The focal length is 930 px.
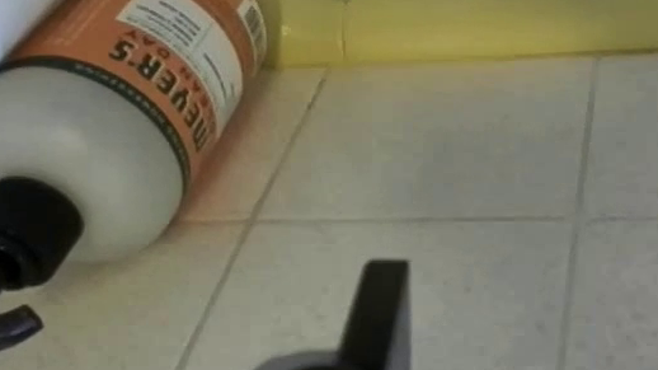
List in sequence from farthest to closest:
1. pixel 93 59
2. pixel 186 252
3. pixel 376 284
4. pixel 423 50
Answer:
pixel 423 50, pixel 186 252, pixel 93 59, pixel 376 284

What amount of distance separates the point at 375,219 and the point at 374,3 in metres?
0.112

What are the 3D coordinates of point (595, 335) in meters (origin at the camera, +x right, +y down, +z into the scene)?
(0.073, 0.041, 0.247)

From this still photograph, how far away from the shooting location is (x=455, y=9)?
0.367 metres

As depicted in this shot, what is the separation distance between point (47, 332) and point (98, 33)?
0.306 ft

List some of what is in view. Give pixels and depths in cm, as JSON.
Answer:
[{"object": "orange-labelled soap bottle", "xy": [106, 80], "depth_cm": 29.0}, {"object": "tiled wall", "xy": [449, 143], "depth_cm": 32.6}]

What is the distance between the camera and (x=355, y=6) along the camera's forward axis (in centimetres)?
38.2

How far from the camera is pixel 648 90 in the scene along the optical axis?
32.1 centimetres

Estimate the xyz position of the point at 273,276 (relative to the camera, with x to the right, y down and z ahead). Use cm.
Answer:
(-1.6, 2.9, 29.7)

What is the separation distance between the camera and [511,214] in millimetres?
291

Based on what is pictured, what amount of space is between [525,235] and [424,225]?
34 millimetres

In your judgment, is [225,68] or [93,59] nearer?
[93,59]

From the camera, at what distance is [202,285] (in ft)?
0.994

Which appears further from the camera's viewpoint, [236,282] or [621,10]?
[621,10]

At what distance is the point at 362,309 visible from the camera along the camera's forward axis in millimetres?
137

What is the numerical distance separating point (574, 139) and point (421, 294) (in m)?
0.082

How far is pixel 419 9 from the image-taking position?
0.372 m

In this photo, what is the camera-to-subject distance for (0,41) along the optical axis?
276 mm
